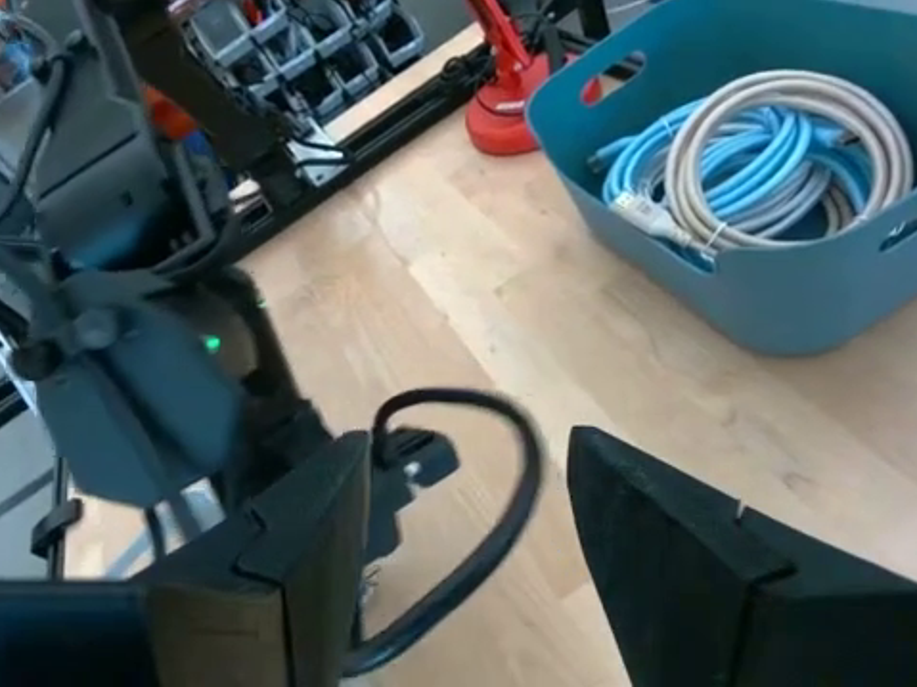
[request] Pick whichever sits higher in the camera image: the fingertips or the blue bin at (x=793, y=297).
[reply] the blue bin at (x=793, y=297)
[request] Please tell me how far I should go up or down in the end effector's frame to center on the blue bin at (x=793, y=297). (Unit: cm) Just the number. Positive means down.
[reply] 3.4
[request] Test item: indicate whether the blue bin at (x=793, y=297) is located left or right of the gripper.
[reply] right
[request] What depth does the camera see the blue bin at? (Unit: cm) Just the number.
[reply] 32.5
